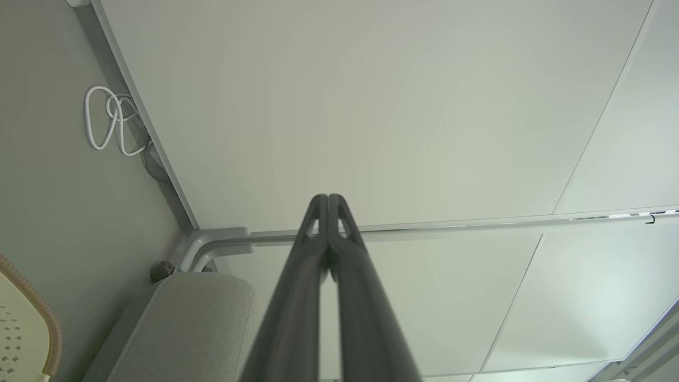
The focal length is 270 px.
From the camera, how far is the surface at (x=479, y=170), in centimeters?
About 78.8 centimetres.

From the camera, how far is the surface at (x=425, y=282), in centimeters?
About 106.0 centimetres.

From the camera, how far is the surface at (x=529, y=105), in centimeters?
About 67.7 centimetres.

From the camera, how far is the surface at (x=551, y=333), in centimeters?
About 129.9 centimetres.

